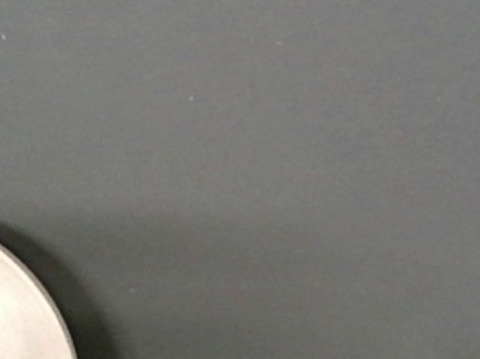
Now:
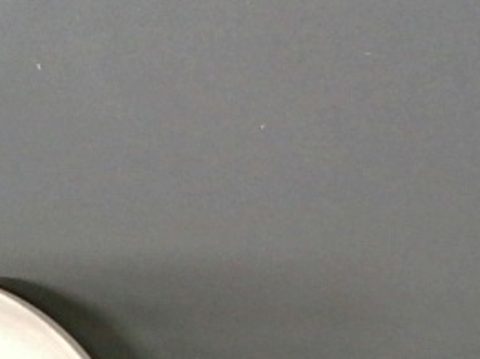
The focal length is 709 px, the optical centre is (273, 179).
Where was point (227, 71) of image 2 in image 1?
[163, 49]
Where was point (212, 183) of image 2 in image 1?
[148, 142]
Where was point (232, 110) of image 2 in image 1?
[167, 82]
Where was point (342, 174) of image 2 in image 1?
[255, 139]
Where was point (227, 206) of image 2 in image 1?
[160, 162]
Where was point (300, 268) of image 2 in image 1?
[219, 215]
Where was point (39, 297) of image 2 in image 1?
out of view
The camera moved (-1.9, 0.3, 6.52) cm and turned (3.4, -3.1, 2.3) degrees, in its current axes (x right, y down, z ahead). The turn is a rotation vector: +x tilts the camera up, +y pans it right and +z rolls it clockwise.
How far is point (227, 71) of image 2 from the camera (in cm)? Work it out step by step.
In image 1: (163, 49)
Lens distortion: small
Corrected for the turn = (163, 49) rotated by (-3.4, 3.1, -2.3) degrees = (199, 96)
Shift in x = 199 - 227 = -28 px
Pixels from centre = 199 - 273 = -74 px
Depth = (focal length * move right - pixels from centre * move ahead) / shift = (709 * (-1.9) - (-74) * 6.52) / (-28) = (-1347.1 - (-482.48)) / (-28) = -864.62 / (-28) = 30.9 cm
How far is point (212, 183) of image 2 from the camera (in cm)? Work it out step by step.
In image 1: (148, 142)
Lens distortion: small
Corrected for the turn = (148, 142) rotated by (-3.4, 3.1, -2.3) degrees = (187, 188)
Shift in x = 187 - 212 = -25 px
Pixels from centre = 187 - 273 = -86 px
Depth = (focal length * move right - pixels from centre * move ahead) / shift = (709 * (-1.9) - (-86) * 6.52) / (-25) = (-1347.1 - (-560.72)) / (-25) = -786.38 / (-25) = 31.5 cm
